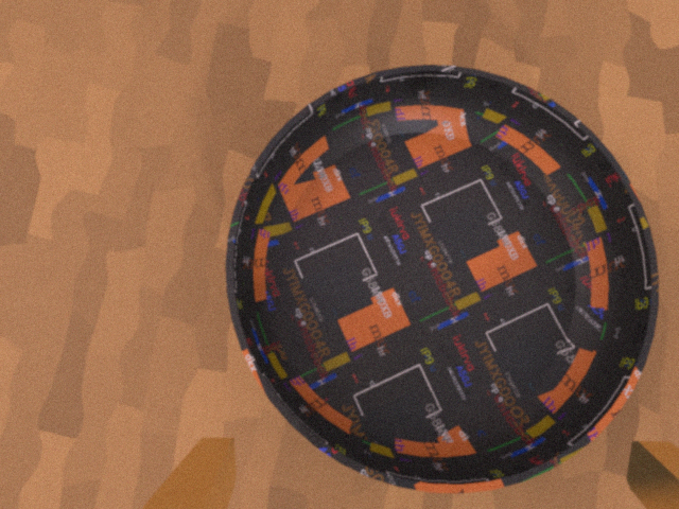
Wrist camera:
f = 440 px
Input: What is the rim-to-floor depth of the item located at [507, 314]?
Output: ~2.4 cm
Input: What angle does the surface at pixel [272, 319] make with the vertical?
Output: ~43°
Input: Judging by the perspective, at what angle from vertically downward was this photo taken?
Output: ~11°
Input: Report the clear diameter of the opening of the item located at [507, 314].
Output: ~12.7 cm
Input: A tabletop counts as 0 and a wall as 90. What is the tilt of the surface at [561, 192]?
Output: ~47°
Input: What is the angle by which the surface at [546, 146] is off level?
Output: ~64°
